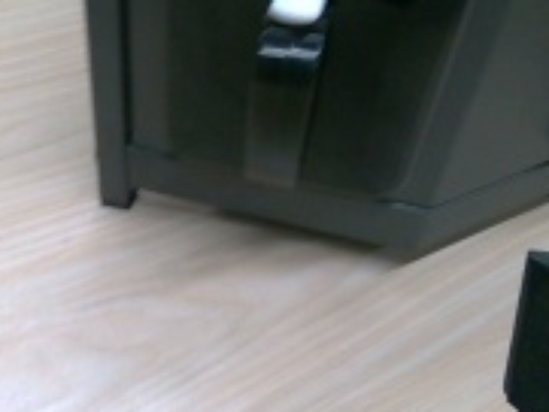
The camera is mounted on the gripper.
Operator: Depth of the spot at pixel column 59, row 43 from the viewer? A rough figure will do. Answer in a sentence.
Robot: The camera is 342 mm from the spot at pixel column 59, row 43.
Operator: what depth is the spot at pixel column 128, row 310 at
A rough figure will do. Tell me briefly.
Robot: Looks like 205 mm.
Operator: Next, the distance between the spot at pixel column 414, row 168 and the spot at pixel column 210, row 265. A rough figure will do. Tell me briefly.
Robot: I get 74 mm.
Operator: depth of the spot at pixel column 131, row 195
A rough figure will do. Tell me briefly.
Robot: Looks like 245 mm.
Operator: The spot at pixel column 259, row 352 — depth? A rough figure will do. Tell me briefly.
Robot: It's roughly 201 mm from the lens.
Operator: Tell me the distance between the camera and the spot at pixel column 210, row 265. A rough figure will do. Tell me briefly.
Robot: I'd estimate 227 mm.
Operator: The spot at pixel column 131, row 195 to the spot at pixel column 508, row 19, how far? A rough figure will do. Tell me briefly.
Robot: They're about 136 mm apart.
Operator: Looking at this photo, what's the depth of the spot at pixel column 508, row 19? A rough figure will do. Answer in a sentence.
Robot: The camera is 189 mm from the spot at pixel column 508, row 19.
